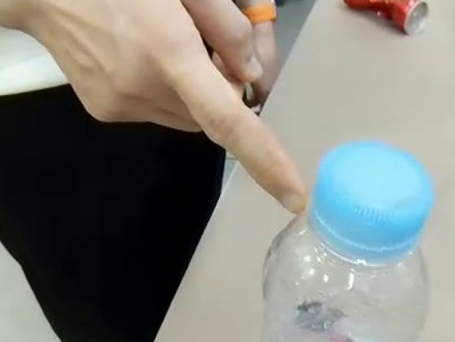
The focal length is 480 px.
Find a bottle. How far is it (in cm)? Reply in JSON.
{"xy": [346, 303], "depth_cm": 13.7}
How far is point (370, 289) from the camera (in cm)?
13.4
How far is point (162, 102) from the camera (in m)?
0.211
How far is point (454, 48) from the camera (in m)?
0.577
